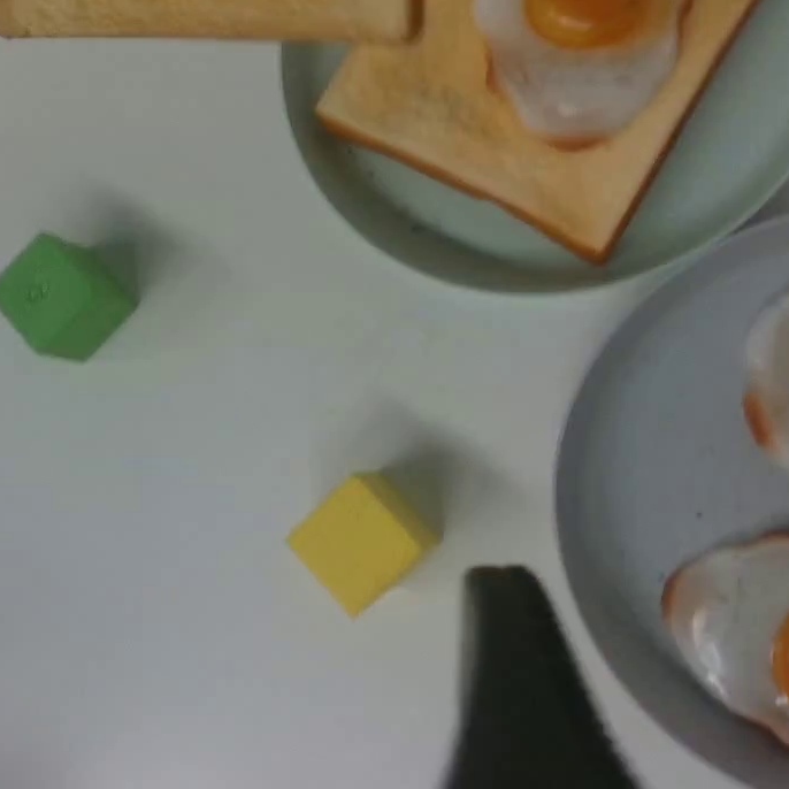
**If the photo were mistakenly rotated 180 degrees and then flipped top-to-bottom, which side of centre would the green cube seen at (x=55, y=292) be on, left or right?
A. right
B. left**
A

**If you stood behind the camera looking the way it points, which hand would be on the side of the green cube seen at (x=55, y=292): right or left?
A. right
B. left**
B

